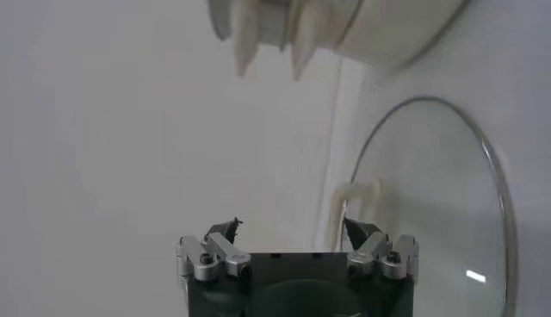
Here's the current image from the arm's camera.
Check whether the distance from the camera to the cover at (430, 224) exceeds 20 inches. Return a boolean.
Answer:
false
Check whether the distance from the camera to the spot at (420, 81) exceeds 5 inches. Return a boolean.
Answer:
true
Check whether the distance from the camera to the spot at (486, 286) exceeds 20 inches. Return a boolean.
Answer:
false
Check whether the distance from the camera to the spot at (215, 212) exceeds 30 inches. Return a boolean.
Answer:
false
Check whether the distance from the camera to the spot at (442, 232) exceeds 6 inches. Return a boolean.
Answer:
true
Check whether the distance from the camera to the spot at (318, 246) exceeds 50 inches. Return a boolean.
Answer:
false
